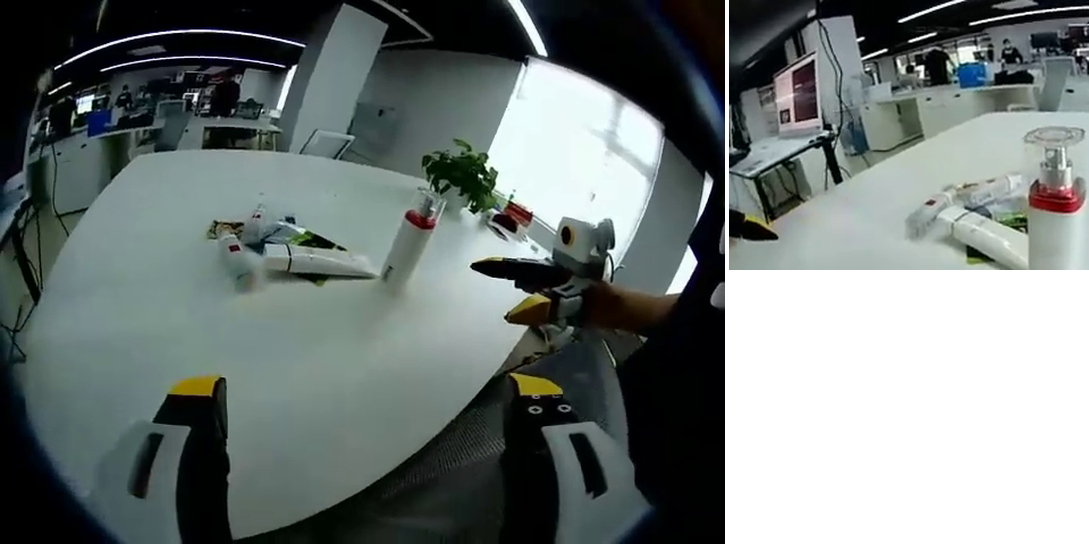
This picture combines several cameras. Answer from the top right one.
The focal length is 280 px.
the spot at pixel (1064, 16)/the long white tube located at (988, 242) closer to camera = long white tube located at (988, 242)
the spot at pixel (960, 14) distance to camera (m) = 5.7
range to the spot at pixel (938, 3) (m) = 5.3
the spot at pixel (939, 112) distance from lens (m) = 3.1
the spot at pixel (854, 141) farther than the spot at pixel (1020, 86) by (m) = 1.8
